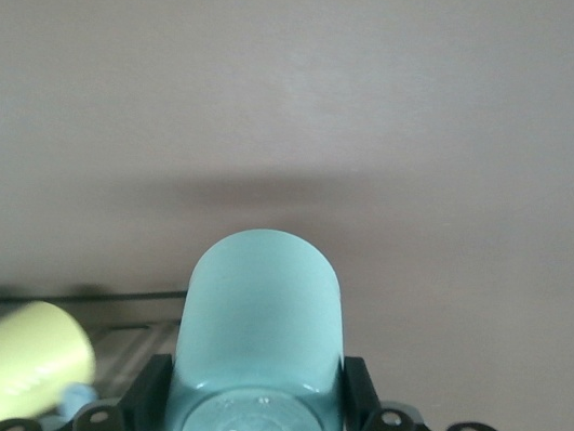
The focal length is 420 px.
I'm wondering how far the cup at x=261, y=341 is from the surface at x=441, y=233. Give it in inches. Somewhere around 11.4 in.
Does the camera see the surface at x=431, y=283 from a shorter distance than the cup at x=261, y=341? no
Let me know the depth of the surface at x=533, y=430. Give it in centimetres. About 40.8 cm from the camera.
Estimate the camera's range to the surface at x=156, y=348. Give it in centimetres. Somewhere near 39.6 cm.
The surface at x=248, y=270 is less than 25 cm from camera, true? yes
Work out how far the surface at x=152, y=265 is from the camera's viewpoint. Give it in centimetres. I'd say 38.5 cm.
